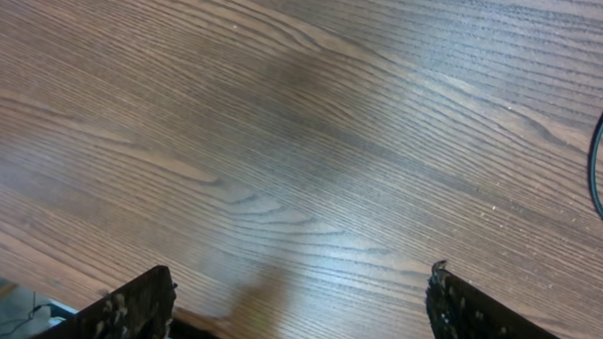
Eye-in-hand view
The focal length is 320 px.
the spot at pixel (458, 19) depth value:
240 mm
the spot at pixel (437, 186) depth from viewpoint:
285 mm
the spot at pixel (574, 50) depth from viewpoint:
233 mm
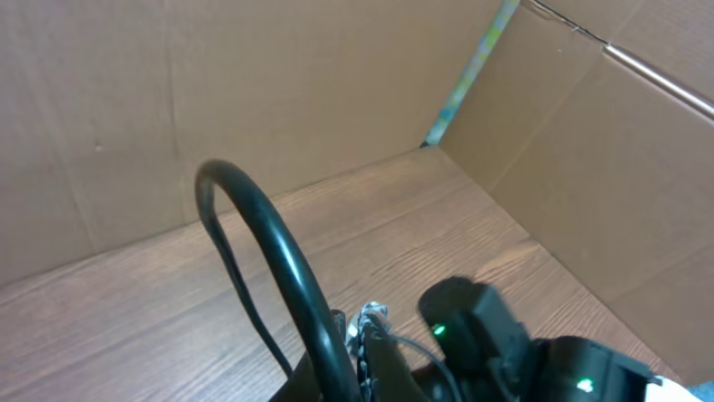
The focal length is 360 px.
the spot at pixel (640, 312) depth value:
811 mm
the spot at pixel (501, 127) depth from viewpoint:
931 mm
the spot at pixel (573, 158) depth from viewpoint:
820 mm
